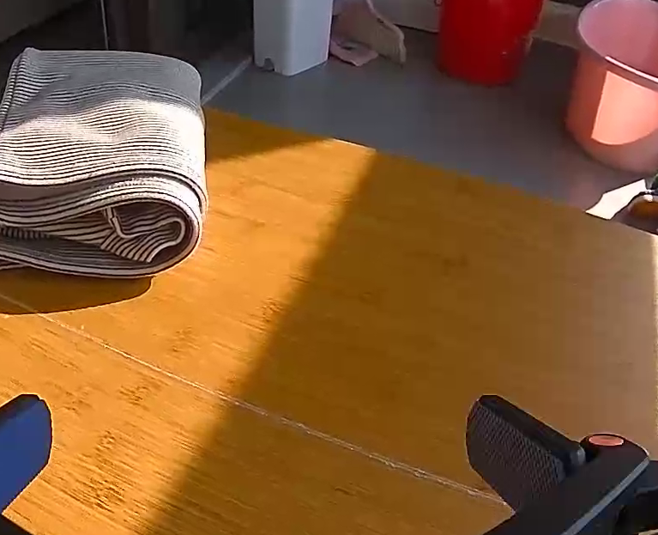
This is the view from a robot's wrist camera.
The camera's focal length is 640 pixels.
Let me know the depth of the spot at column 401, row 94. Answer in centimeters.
Maybe 168.3 centimeters.
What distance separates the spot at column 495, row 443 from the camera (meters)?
About 0.118 meters.
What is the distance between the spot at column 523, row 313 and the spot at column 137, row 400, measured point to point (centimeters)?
Approximately 23.4 centimeters.
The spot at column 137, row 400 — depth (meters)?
0.316 meters.
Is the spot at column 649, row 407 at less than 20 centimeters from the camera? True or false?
False.
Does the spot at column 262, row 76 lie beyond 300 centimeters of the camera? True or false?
False.
